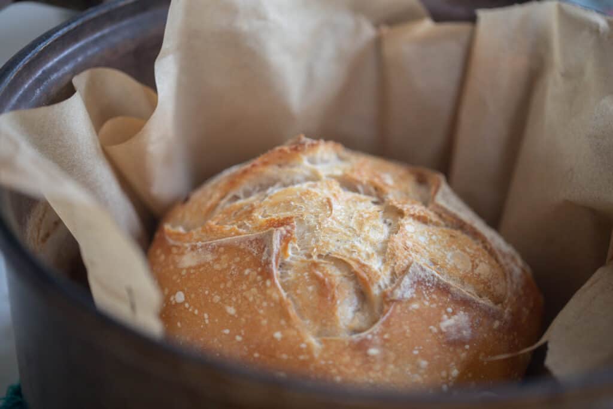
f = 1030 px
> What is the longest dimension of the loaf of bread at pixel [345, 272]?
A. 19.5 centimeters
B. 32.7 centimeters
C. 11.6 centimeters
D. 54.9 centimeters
A.
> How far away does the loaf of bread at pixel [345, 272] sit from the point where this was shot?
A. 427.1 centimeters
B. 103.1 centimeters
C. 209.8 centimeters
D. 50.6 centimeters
D.
